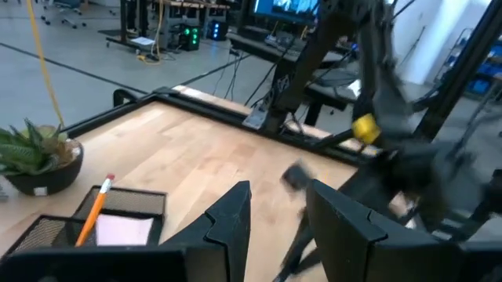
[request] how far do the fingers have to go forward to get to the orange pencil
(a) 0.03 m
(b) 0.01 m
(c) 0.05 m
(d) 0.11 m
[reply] (d) 0.11 m
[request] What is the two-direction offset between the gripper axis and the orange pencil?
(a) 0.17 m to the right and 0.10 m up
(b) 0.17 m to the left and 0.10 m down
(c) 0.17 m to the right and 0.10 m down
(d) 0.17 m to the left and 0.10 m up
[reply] (b) 0.17 m to the left and 0.10 m down
